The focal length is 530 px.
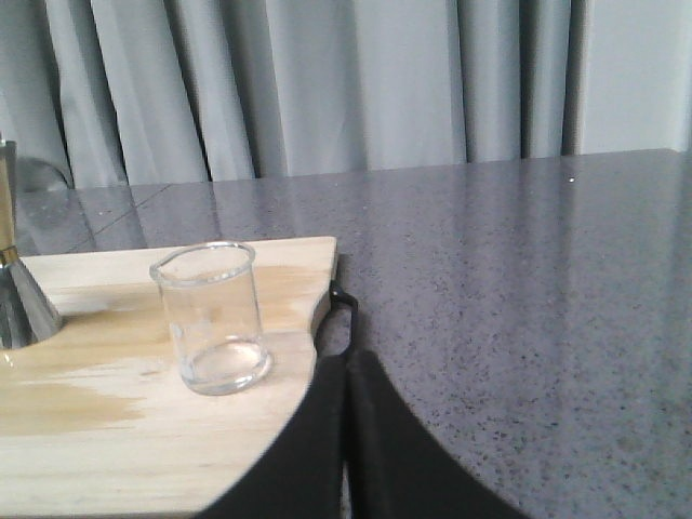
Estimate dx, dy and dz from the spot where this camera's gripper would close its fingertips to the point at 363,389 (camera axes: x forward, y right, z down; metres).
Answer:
(-0.022, 0.002, -0.006)

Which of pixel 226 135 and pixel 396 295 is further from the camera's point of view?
pixel 226 135

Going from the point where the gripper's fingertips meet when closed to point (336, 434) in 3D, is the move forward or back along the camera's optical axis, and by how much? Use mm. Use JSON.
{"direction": "back", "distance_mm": 36}

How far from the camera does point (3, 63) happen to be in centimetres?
69.9

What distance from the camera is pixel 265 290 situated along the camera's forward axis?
0.35 m

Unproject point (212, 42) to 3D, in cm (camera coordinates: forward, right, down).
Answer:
(68.2, -17.6, -26.3)

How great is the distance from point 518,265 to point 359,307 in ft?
0.42

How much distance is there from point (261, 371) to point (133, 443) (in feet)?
0.21

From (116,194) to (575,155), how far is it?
0.62m

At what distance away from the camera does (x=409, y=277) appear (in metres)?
0.40

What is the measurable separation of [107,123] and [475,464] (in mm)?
702

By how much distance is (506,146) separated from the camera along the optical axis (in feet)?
2.31

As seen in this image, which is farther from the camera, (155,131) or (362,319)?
(155,131)

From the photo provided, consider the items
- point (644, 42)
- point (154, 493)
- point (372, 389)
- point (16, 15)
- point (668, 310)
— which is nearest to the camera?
point (372, 389)

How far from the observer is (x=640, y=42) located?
0.64m

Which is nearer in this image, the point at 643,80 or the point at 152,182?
the point at 643,80

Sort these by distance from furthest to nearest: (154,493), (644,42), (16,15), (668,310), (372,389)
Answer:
1. (16,15)
2. (644,42)
3. (668,310)
4. (154,493)
5. (372,389)

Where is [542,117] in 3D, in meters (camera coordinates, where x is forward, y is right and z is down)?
(0.690, 0.249, -0.170)

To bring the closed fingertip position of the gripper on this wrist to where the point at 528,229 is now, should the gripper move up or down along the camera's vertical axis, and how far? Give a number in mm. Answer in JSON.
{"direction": "up", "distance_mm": 48}

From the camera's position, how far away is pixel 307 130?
0.71 m

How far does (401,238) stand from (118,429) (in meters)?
0.29

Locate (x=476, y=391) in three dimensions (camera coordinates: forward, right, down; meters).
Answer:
(0.262, 0.062, 0.071)

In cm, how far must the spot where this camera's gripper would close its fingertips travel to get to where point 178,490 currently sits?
11.7

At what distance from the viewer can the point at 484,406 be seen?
252 millimetres

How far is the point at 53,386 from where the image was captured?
27.1 cm

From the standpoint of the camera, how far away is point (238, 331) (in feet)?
0.82

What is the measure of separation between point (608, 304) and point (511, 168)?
366mm
